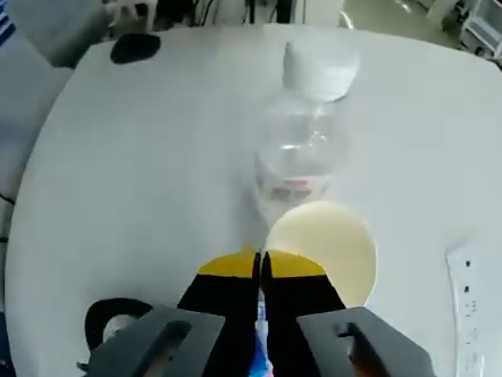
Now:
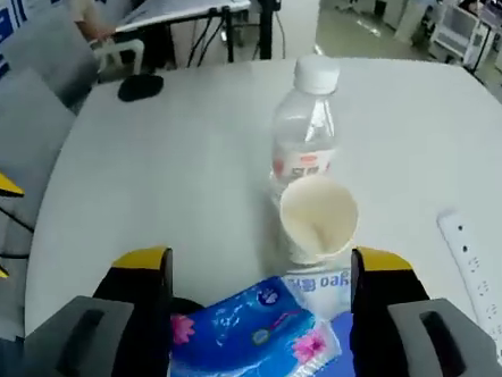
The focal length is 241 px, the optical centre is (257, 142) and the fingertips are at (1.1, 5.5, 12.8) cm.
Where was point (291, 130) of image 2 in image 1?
[277, 145]
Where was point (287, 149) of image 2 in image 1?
[270, 169]
